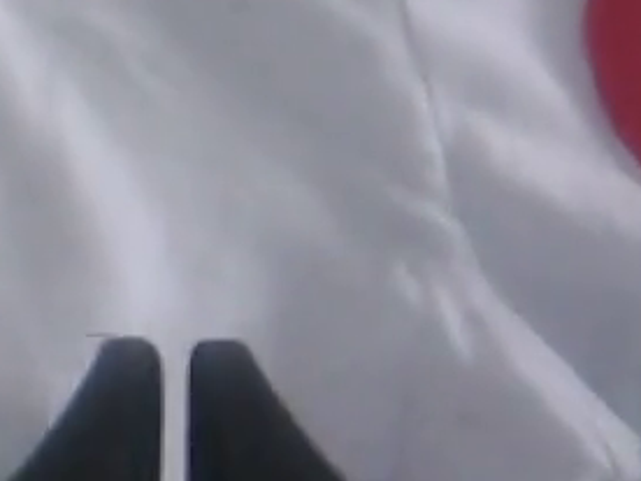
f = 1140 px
### What depth would a depth sensor at the camera report for the spot at pixel 637,117?
Options: 215 millimeters | 143 millimeters | 95 millimeters | 63 millimeters
215 millimeters

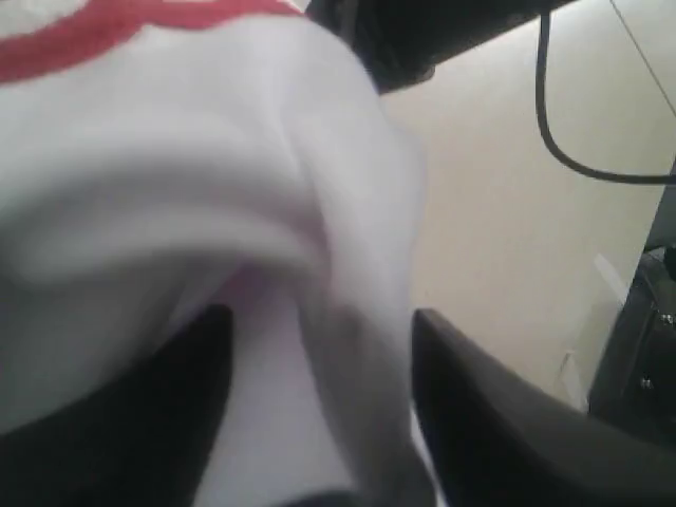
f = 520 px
### What depth would a depth sensor at the camera report for the spot at pixel 643,316?
Options: 132 millimeters | 240 millimeters | 433 millimeters
433 millimeters

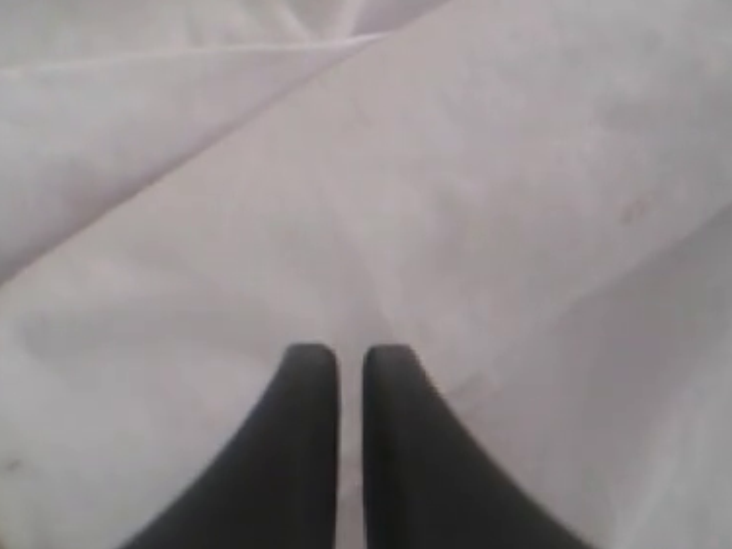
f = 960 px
### What depth would a depth sensor at the camera report for the spot at pixel 225,178?
Options: 120 millimeters | 69 millimeters | 206 millimeters | 40 millimeters
206 millimeters

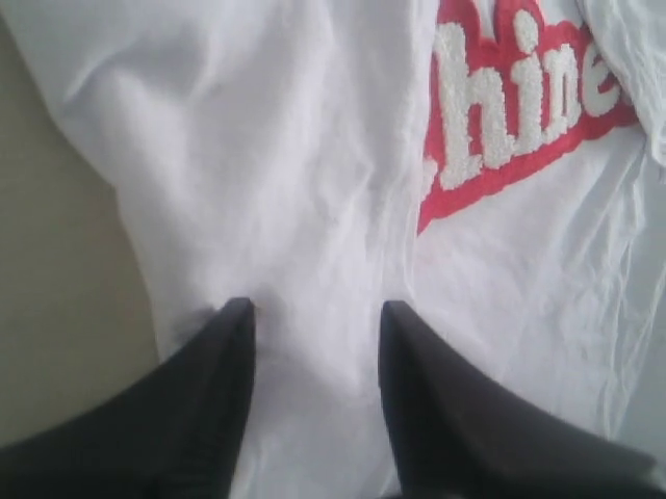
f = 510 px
### What depth would a depth sensor at the camera report for the spot at pixel 327,263?
Options: 301 millimeters | 157 millimeters
157 millimeters

